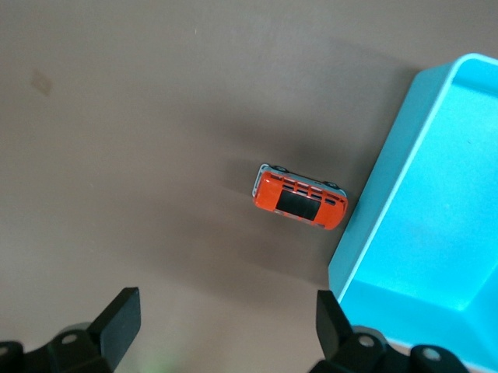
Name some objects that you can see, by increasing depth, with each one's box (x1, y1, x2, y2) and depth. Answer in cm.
orange toy bus: [252, 164, 348, 229], 35.9 cm
blue plastic bin: [329, 54, 498, 371], 43.1 cm

